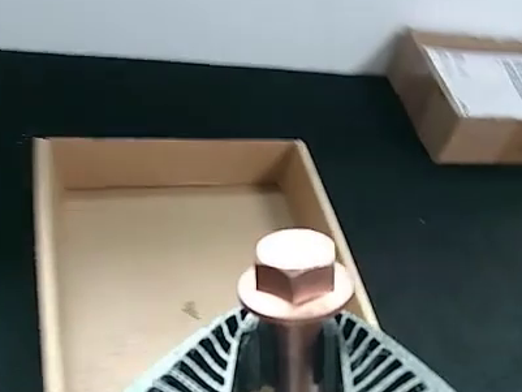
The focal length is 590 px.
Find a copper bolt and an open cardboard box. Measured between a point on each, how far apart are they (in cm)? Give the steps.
Copper bolt: pixel (294, 283), depth ≈ 11.1 cm
Open cardboard box: pixel (160, 255), depth ≈ 33.4 cm
Gap in the image plane ≈ 9.4 cm
Depth gap = 33.4 - 11.1 = 22.3 cm
Total distance = √(gap in the image plane² + depth gap²) = √(9.4² + 22.3²) = 24.2 cm
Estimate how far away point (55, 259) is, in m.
0.305
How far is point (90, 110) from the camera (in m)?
0.408
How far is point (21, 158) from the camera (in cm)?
36.0
